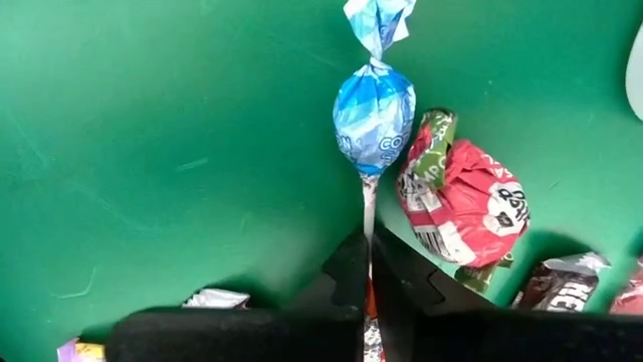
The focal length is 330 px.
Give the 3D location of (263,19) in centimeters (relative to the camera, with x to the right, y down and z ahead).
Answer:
(-1.5, -4.0, 7.8)

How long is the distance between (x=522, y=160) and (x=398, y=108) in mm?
50

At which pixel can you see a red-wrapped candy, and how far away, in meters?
(462,205), 0.083 meters

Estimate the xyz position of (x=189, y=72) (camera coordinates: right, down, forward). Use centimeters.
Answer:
(-3.4, -2.8, 8.0)

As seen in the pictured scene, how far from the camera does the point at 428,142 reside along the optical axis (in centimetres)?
8.6

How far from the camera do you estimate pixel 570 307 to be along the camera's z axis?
0.368ft

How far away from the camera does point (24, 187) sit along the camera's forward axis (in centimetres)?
8.8

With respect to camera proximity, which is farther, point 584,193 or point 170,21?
point 584,193

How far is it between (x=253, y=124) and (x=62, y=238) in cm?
6.8

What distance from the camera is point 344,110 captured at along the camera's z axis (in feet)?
0.256

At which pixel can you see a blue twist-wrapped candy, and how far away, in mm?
(374,106), 75 mm

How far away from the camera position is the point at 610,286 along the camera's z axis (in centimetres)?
12.1

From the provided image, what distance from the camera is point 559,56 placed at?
87mm

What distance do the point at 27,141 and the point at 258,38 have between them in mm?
66

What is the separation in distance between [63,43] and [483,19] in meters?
0.102

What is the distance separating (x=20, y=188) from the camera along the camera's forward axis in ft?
0.290

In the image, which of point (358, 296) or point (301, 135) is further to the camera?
point (301, 135)

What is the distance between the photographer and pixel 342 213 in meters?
0.100

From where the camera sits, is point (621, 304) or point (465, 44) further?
point (621, 304)
